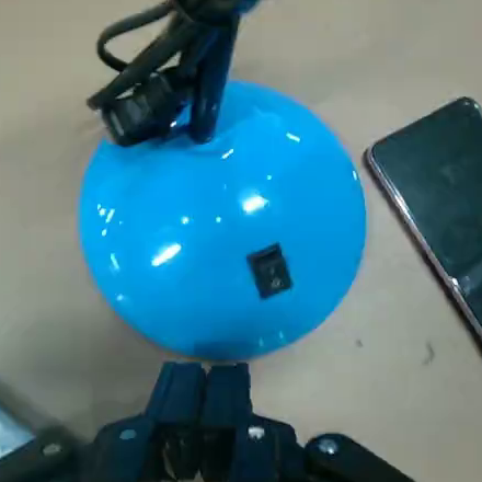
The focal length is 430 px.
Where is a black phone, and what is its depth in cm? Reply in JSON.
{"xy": [481, 221], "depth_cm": 22.1}
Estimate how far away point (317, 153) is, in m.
0.213
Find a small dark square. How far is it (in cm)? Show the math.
Position in the image: (268, 266)
Opposite edges: (262, 250), (278, 292)
Size in pixels = √((278 − 262)² + (292 − 250)²) = 45 px
True size ≈ 1.9 cm
Depth = focal length × true size / size in pixels = 430 × 1.9 / 45 = 18.2 cm
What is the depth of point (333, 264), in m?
0.206
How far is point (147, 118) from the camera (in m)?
0.157
